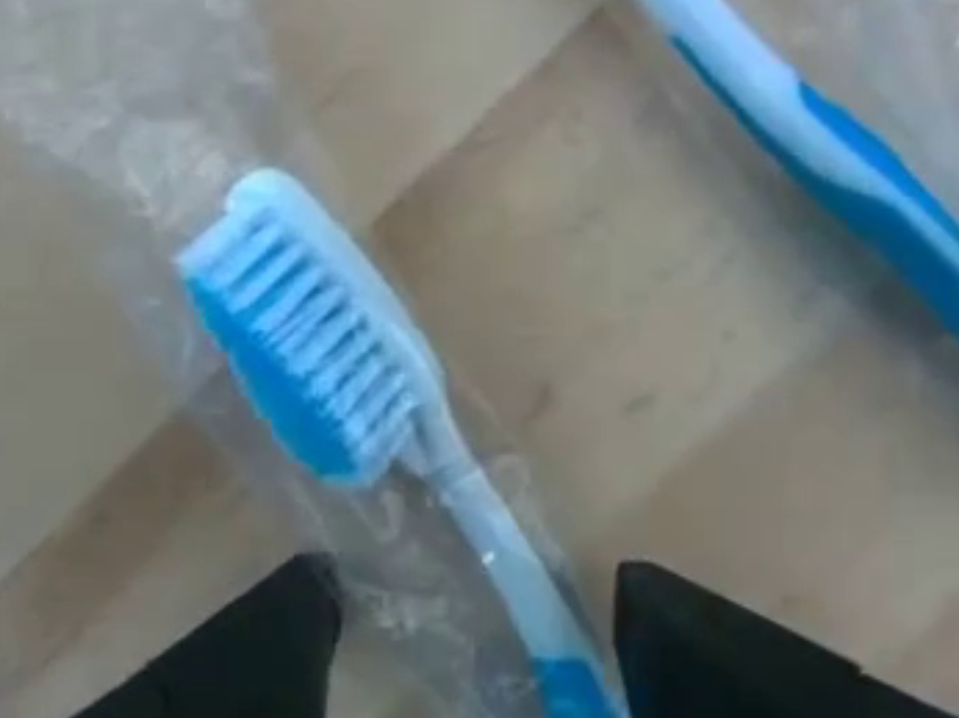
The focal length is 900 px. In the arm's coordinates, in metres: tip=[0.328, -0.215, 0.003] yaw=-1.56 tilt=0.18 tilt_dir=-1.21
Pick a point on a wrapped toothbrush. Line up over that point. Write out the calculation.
Wrapped toothbrush: at (383, 486)
Going straight down, the gripper lands at: (473, 595)
Offset right in the picture: about -0.013 m
Offset up in the picture: about 0.019 m
Picture right, in the arm's axes = (cos(yaw), sin(yaw)) = (cos(-1.56), sin(-1.56)) = (0.011, -1.000)
Picture up, in the arm's axes = (-sin(yaw), cos(yaw)) = (1.000, 0.011)
Move = offset right * picture right + offset up * picture up = -0.013 * (0.011, -1.000) + 0.019 * (1.000, 0.011) = (0.019, 0.013) m
New position = tip + move = (0.328, -0.215) + (0.019, 0.013) = (0.347, -0.202) m
Length of the move = sqrt(0.019^2 + 0.013^2) = 0.023 m
Lined up to begin with (within 0.02 m)? 0.023 >= 0.02, so no
